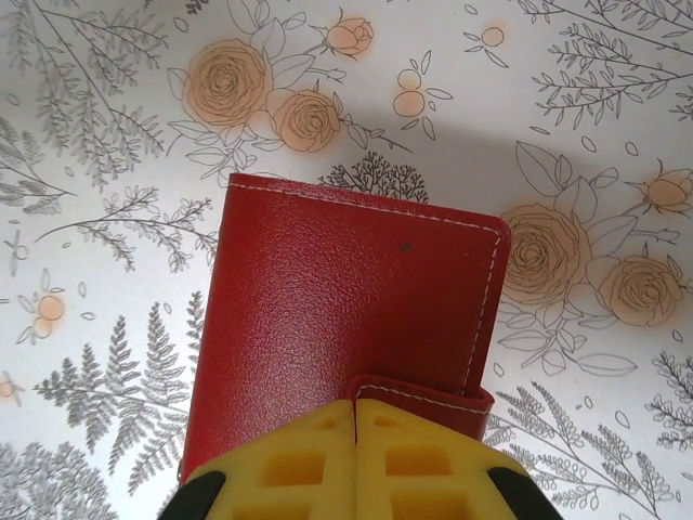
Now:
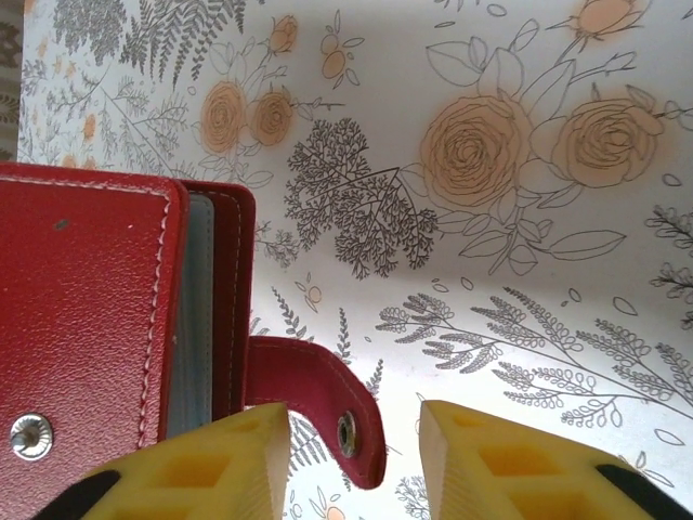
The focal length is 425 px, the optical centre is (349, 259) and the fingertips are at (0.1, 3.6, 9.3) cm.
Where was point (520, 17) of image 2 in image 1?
[605, 161]
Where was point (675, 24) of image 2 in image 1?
out of view
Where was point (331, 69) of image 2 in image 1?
[405, 107]
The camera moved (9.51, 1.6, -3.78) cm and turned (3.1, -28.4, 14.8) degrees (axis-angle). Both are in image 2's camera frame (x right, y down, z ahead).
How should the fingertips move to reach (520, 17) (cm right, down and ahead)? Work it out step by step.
In image 1: (605, 161)
Lens distortion: small
Without the rotation = (605, 161) rotated by (-3.1, 28.4, -14.8) degrees = (983, -5)
Parallax in x = 983 - 520 = 463 px
Pixels from centre = 983 - 349 = 634 px
Depth = (focal length * move right - pixels from centre * move ahead) / parallax = (425 * 9.51 - 634 * (-3.78)) / 463 = (4041.75 - (-2396.52)) / 463 = 6438.27 / 463 = 13.9 cm
Right of the camera = (x - centre x) * depth / focal length = (520 - 349) * 13.9 / 425 = 5.6 cm
Down from the camera = (y - centre y) * depth / focal length = (17 - 259) * 13.9 / 425 = -7.9 cm
Offset = (right, down, depth) - fingertips = (5.6, -7.9, 13.9) - (0.1, 3.6, 9.3) = (5.5, -11.5, 4.6) cm
Would the fingertips close on that exact spot? no
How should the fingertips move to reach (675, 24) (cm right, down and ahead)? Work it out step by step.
In image 1: out of view, so can't triangulate
Depth by eye: about 11.4 cm
Right of the camera: about 8.9 cm
Down from the camera: about -6.4 cm
Offset = (right, down, depth) - fingertips = (8.9, -6.4, 11.4) - (0.1, 3.6, 9.3) = (8.8, -10.0, 2.1) cm
Would the fingertips close on that exact spot? no
